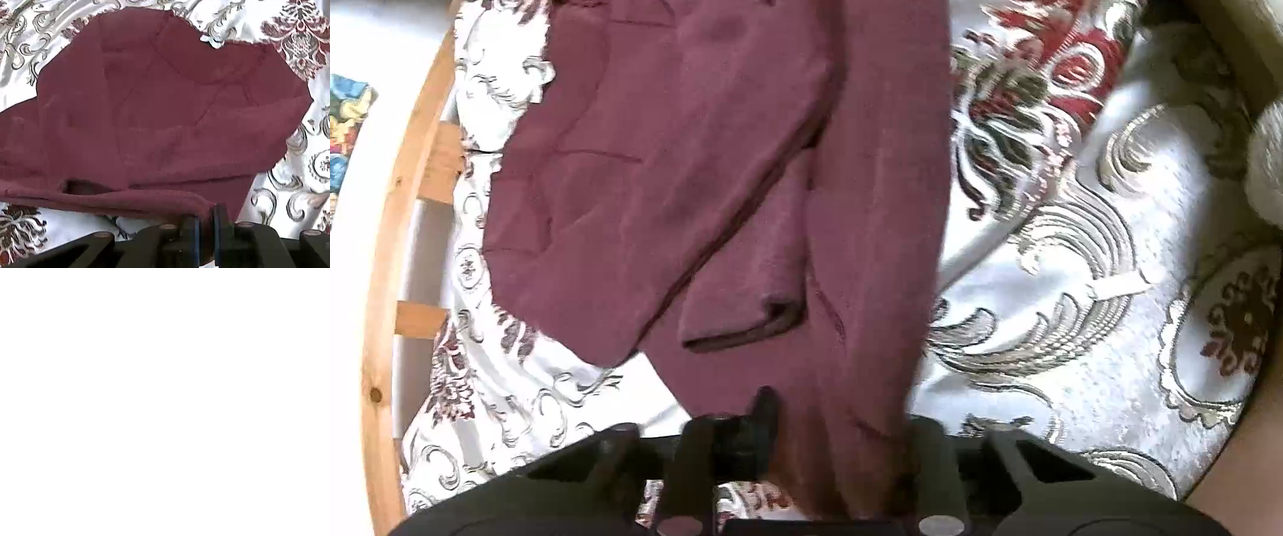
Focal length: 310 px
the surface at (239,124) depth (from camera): 41 centimeters.
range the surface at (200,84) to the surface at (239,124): 10 centimeters.
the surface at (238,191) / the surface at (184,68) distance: 24 centimeters.
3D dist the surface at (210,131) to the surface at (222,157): 5 centimeters.
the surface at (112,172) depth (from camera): 36 centimeters.
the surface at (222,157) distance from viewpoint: 37 centimeters.
